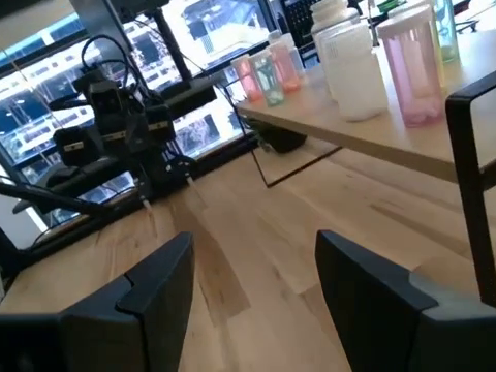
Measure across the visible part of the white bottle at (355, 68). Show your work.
Real size ≈ 3.5 cm
Edges: (326, 77), (377, 63)
Apparent size = √((377 − 326)² + (77 − 63)²) = 53 px
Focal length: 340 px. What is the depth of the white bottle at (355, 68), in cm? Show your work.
Depth = focal length × real size / apparent size = 340 × 3.5 / 53 = 22.5 cm
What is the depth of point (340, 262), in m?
0.087
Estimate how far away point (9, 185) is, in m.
0.671
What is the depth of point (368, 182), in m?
0.453
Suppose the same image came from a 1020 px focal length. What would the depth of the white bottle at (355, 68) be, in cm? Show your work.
Depth = focal length × real size / apparent size = 1020 × 3.5 / 53 = 67.4 cm
